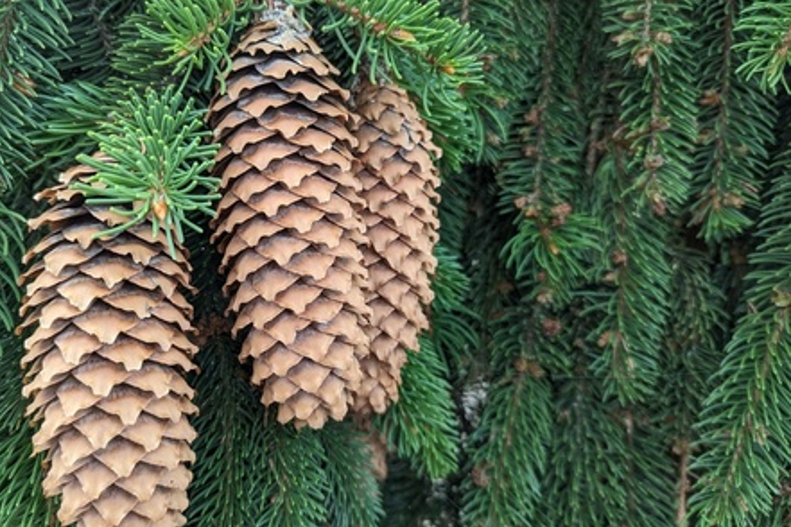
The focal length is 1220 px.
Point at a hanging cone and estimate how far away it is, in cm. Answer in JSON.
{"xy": [289, 223], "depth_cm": 35.9}
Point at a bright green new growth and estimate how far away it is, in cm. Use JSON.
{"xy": [153, 164], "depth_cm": 33.8}
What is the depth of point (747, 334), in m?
0.438
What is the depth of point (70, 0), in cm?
40.8
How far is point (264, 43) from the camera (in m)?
0.366
